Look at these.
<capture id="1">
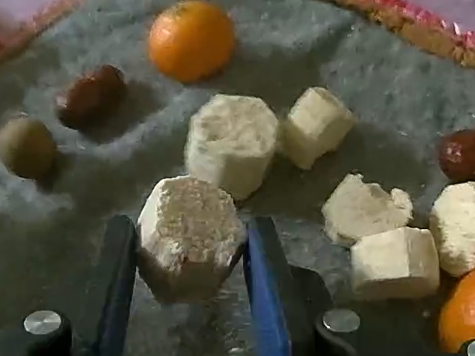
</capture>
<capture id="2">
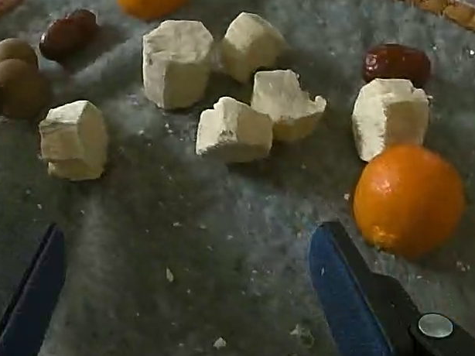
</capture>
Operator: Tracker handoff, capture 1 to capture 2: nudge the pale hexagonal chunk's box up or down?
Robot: up
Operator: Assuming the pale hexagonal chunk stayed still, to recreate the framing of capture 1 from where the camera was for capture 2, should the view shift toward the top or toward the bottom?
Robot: toward the top
